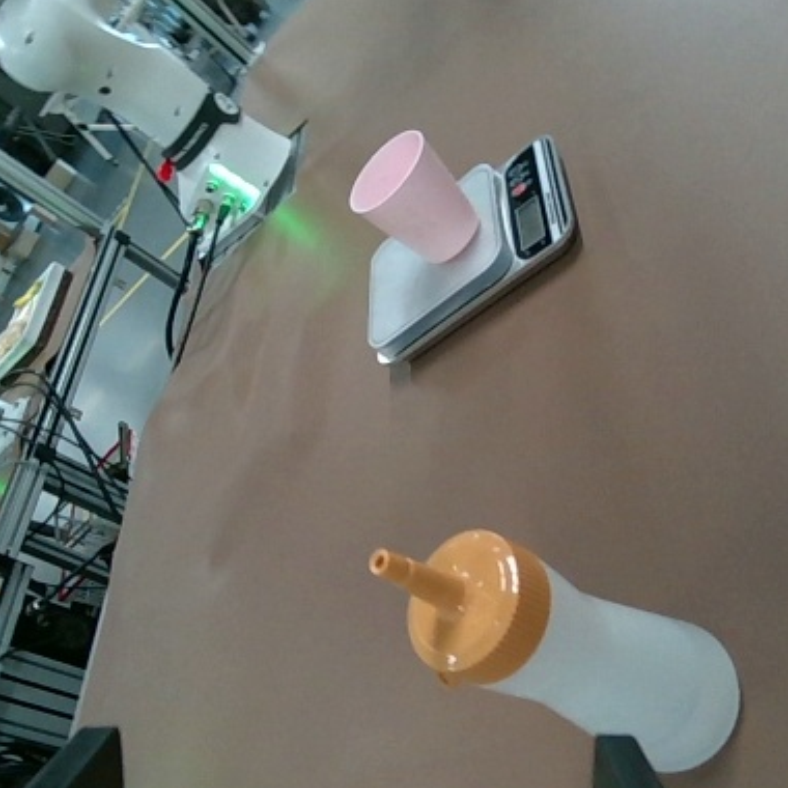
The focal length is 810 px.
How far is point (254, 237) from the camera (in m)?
1.16
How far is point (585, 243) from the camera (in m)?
0.60
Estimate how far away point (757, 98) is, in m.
0.54
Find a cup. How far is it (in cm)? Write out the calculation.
Position in the image: (417, 193)
Endpoints: (372, 156), (463, 247)
Size in pixels = √((463 - 372)² + (247 - 156)²) = 129 px
Actual size ≈ 10.2 cm
Depth = focal length · actual size / size in pixels = 810 · 10.2 / 129 = 64.0 cm
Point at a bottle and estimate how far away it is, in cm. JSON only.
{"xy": [579, 641], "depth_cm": 28.6}
